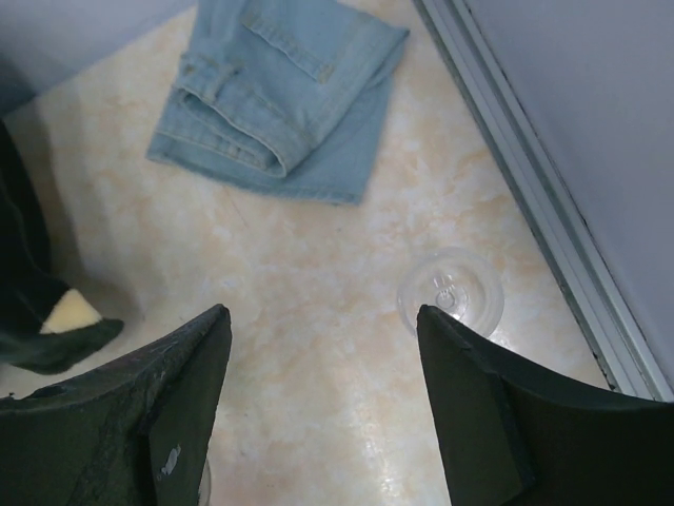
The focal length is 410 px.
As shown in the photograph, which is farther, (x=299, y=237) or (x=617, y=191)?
(x=299, y=237)

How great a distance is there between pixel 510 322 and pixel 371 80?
0.906 feet

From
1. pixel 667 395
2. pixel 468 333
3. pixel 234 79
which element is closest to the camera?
pixel 468 333

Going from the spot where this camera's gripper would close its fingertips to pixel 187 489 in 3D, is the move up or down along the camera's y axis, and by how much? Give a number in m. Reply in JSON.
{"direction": "down", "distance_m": 0.038}

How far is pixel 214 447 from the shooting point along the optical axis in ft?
1.436

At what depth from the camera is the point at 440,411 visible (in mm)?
120

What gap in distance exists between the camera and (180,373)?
0.096 meters

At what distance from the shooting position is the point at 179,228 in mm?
479

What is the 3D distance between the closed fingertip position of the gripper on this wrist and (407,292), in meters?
0.275

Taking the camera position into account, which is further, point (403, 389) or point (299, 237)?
point (299, 237)

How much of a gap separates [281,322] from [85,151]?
343 millimetres

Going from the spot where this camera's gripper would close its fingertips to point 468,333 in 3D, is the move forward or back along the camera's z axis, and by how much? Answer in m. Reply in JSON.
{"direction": "back", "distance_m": 0.036}

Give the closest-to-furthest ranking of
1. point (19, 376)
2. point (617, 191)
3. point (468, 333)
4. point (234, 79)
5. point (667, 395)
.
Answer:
point (468, 333) → point (617, 191) → point (667, 395) → point (234, 79) → point (19, 376)

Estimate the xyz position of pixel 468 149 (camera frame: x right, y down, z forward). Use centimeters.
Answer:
(13.3, -10.9, 41.8)

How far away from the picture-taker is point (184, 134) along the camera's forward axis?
0.453 meters

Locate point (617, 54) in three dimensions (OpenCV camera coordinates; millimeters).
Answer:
(179, -129, 260)

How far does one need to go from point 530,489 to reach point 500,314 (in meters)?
0.346

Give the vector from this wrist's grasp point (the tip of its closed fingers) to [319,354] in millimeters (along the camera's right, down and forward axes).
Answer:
(-14, 81, 276)

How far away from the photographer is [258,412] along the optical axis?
17.00 inches

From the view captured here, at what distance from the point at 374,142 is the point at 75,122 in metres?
0.400

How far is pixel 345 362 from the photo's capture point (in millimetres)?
418

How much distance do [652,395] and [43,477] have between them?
1.454ft

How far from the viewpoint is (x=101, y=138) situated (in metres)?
0.520

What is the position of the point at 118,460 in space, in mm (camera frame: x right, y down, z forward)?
(-37, 34, 68)

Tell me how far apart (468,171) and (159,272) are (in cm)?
36.0

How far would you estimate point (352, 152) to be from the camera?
1.379 feet

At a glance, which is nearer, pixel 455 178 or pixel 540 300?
pixel 540 300
